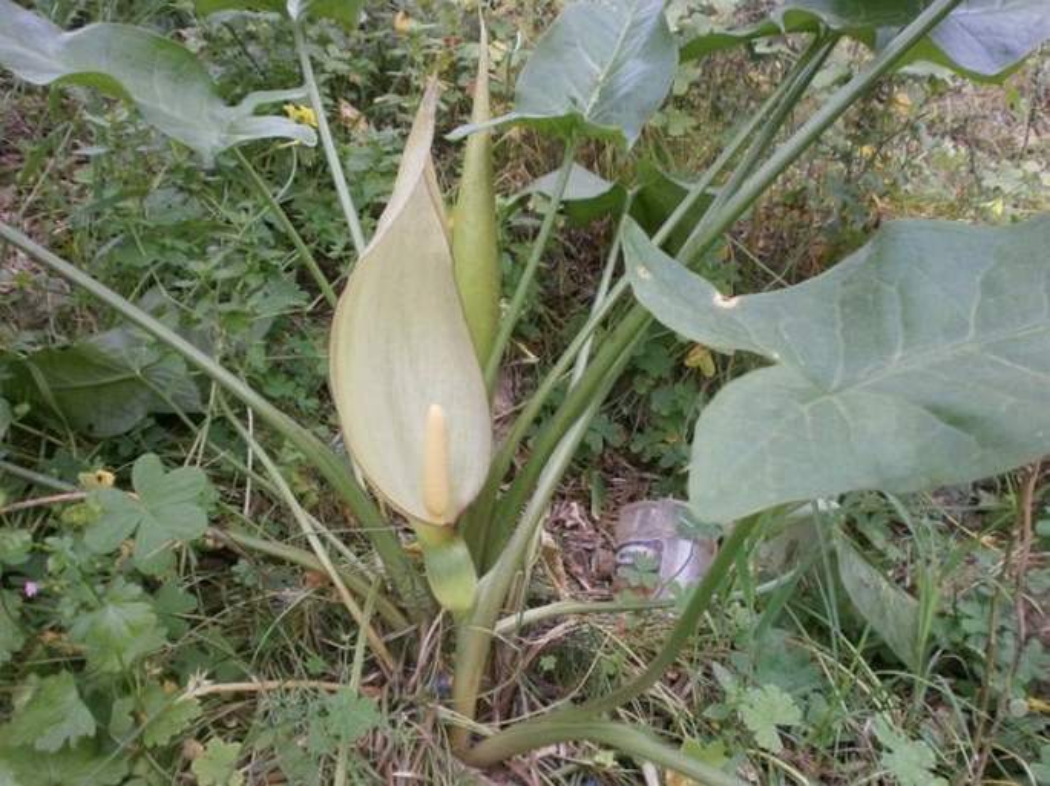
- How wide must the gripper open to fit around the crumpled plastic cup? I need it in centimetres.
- approximately 6.4 cm
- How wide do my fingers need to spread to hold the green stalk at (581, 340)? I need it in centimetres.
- approximately 1.7 cm
